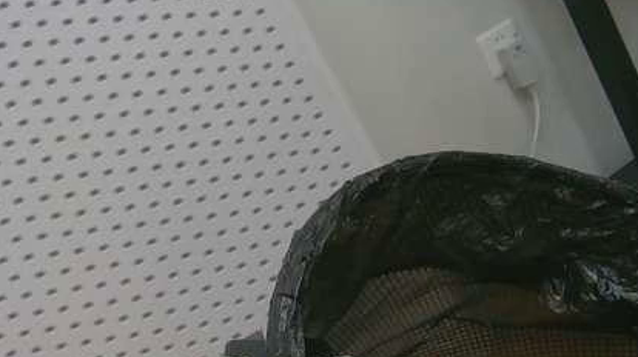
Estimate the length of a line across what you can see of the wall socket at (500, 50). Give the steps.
Actual span ≈ 7.1 cm
Edge pixels: (485, 58), (522, 39)
Span in pixels = √((522 − 485)² + (58 − 39)²) = 42 px
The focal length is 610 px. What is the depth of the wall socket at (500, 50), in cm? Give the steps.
Depth = focal length × actual span / span in pixels = 610 × 7.1 / 42 = 103.1 cm
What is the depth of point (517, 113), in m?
1.118
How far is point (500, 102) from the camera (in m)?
1.110
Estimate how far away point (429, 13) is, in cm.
106.7
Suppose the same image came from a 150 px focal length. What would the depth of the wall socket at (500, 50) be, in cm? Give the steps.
Depth = focal length × actual span / span in pixels = 150 × 7.1 / 42 = 25.4 cm
